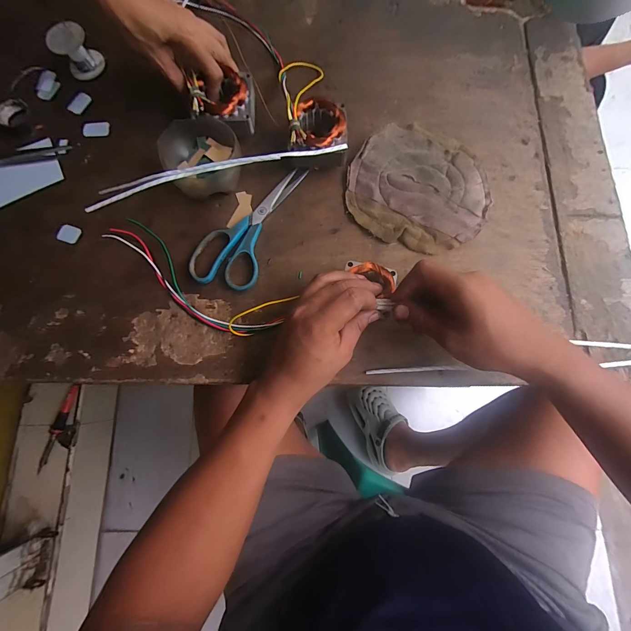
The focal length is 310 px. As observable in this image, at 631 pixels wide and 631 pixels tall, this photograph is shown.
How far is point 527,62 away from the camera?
469 mm

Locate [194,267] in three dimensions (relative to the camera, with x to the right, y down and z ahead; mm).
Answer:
(-145, -58, 376)

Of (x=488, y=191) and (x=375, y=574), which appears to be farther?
(x=488, y=191)

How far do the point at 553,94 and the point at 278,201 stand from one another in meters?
0.435

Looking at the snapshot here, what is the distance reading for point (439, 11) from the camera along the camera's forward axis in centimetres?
49.5

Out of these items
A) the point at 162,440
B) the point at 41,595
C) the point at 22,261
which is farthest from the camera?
the point at 162,440

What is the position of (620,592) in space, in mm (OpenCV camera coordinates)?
(865, 785, 888)

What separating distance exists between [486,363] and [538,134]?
0.379m

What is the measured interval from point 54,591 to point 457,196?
118.6 centimetres

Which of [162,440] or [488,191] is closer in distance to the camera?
[488,191]

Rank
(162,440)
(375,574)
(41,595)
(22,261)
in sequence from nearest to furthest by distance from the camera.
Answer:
(375,574) → (22,261) → (41,595) → (162,440)

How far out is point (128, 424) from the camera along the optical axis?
0.967 meters

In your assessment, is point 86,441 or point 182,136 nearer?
point 182,136

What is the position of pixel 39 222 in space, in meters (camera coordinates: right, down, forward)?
(-0.348, -0.117, 0.395)

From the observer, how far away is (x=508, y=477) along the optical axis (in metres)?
0.460

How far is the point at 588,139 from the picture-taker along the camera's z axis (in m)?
0.438

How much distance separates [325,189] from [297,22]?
0.297 metres

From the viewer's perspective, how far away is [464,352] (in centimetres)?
27.8

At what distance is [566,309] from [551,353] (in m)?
0.169

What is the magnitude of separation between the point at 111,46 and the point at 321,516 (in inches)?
28.74

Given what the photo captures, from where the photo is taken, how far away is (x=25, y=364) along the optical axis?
356 mm

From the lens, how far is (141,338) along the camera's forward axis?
368 mm

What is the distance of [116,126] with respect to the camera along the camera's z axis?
433 mm
